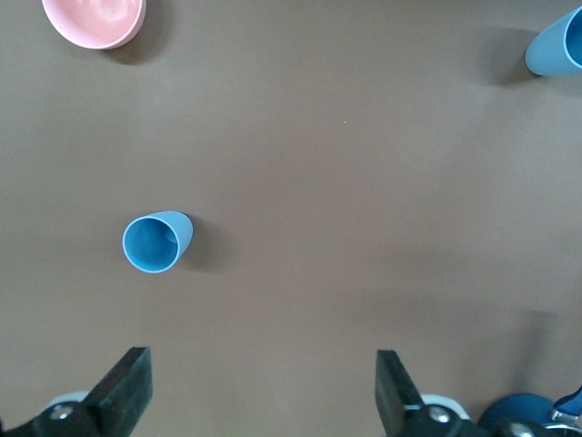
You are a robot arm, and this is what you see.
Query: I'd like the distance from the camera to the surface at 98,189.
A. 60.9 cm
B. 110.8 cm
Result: A
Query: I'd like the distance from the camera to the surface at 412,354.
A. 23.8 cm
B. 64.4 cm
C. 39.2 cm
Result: B
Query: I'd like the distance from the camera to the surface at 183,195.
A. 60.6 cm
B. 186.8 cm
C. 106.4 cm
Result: A
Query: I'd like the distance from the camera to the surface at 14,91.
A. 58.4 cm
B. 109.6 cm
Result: A
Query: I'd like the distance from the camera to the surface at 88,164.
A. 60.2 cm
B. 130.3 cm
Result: A
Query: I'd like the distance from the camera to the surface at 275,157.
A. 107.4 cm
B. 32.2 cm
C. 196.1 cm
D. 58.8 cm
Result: D
